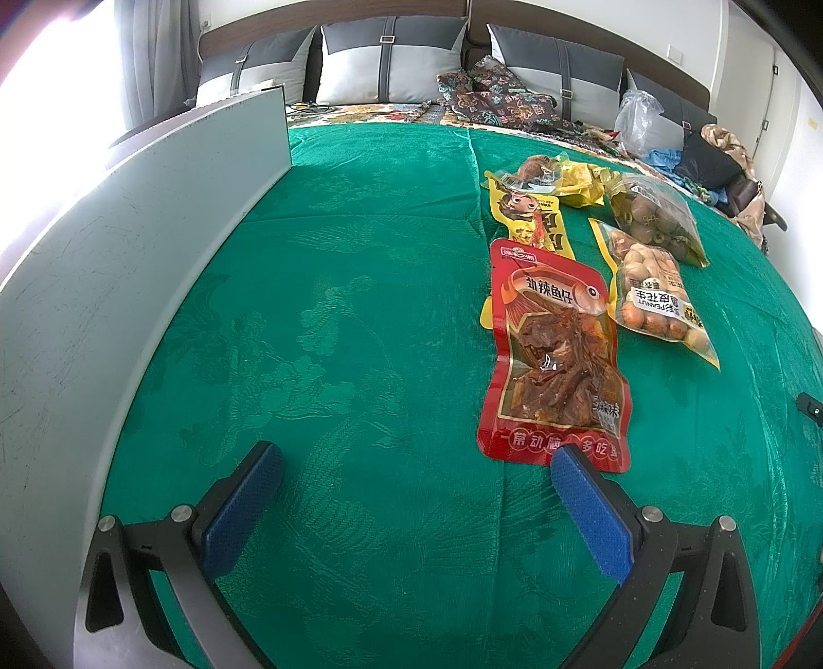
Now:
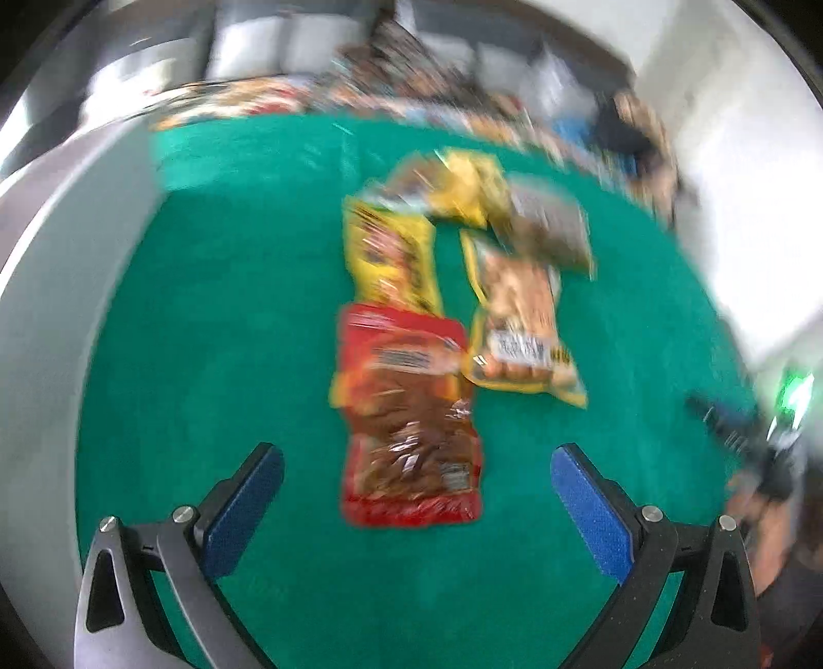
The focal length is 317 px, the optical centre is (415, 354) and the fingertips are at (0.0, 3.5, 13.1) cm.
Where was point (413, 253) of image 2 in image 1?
[548, 218]
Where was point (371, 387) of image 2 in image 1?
[520, 308]
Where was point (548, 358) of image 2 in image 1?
[683, 316]
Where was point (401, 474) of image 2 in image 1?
[551, 398]
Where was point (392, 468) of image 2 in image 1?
[541, 389]
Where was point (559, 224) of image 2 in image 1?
[673, 212]
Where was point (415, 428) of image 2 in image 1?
[566, 350]
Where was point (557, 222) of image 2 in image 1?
[671, 210]
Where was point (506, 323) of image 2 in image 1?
[642, 282]
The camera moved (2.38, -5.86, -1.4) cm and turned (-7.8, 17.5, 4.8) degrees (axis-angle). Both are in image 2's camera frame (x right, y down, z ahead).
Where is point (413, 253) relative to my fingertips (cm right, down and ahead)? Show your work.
Match in image 1: (548, 218)
Lens distortion: too large to triangulate
Depth by eye ≈ 21.3 cm
Right of the camera ≈ -0.1 cm
Down from the camera ≈ -7.0 cm
Offset = (right, down, depth) - fingertips = (-0.1, -7.0, 21.3) - (0.0, 3.5, 13.1) = (-0.1, -10.5, 8.2) cm
Would the fingertips close on that exact spot? no
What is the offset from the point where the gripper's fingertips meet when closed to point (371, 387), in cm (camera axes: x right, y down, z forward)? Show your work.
Match in image 1: (520, 308)
Lens distortion: small
Without the rotation = (520, 308) rotated by (7.8, -17.5, -4.8) degrees = (415, 261)
Disparity in y = 261 - 387 = -126 px
Pixels from centre = 261 - 354 = -93 px
Depth = (focal length × move down - pixels from centre × move ahead) / disparity = (317 × (-5.86) - (-93) × (-1.4)) / (-126) = (-1857.62 - 130.2) / (-126) = -1987.82 / (-126) = 15.8 cm
Right of the camera = (x - centre x) × depth / focal length = (371 - 415) × 15.8 / 317 = -2.2 cm
Down from the camera = (y - centre y) × depth / focal length = (387 - 354) × 15.8 / 317 = 1.6 cm
Offset = (right, down, depth) - fingertips = (-2.2, 1.6, 15.8) - (0.0, 3.5, 13.1) = (-2.2, -1.9, 2.7) cm
Would the fingertips close on that exact spot? no
